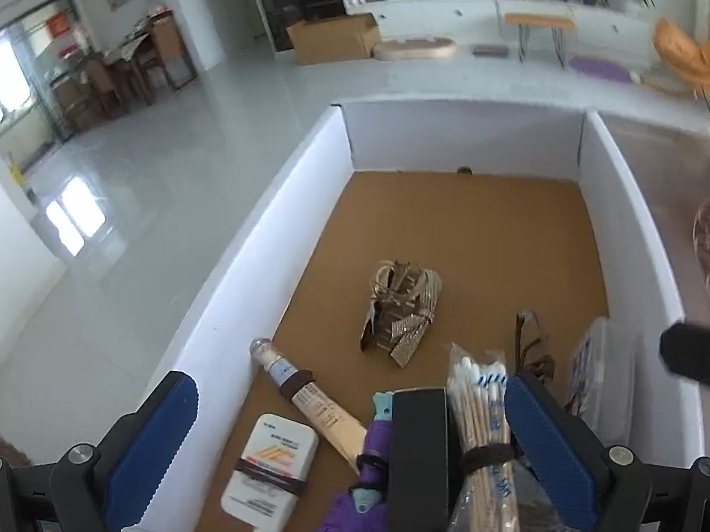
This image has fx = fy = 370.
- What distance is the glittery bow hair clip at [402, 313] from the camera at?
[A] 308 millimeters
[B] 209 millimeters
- [A]
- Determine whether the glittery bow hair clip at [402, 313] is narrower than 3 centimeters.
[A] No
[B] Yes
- [A]
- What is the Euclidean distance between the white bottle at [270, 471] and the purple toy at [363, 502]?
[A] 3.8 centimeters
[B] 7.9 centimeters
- [B]
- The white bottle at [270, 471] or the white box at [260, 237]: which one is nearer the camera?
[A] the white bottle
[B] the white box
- [A]
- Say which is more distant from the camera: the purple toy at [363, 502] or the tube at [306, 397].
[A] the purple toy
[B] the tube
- [B]
